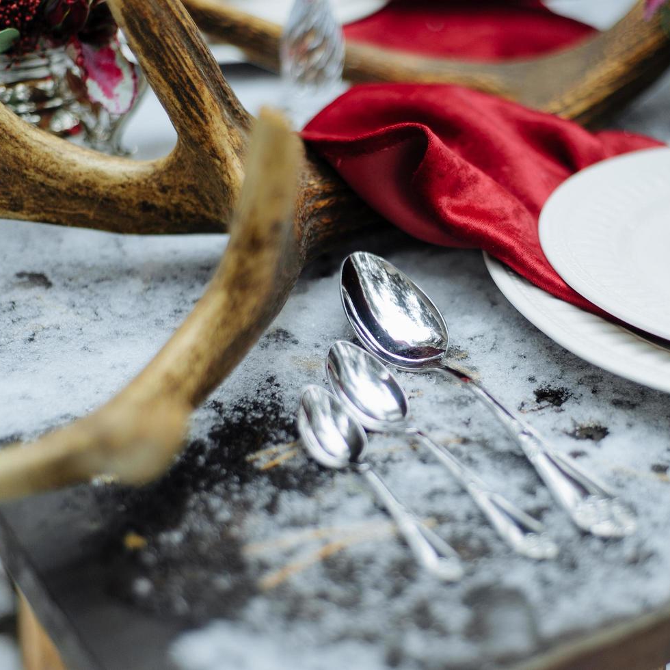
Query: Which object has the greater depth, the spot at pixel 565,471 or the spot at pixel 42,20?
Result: the spot at pixel 42,20
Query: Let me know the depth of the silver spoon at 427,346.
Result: roughly 69.2 centimeters
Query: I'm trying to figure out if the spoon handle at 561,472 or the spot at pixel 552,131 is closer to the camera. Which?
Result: the spoon handle at 561,472
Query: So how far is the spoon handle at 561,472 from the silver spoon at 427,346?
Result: roughly 12.0 centimeters
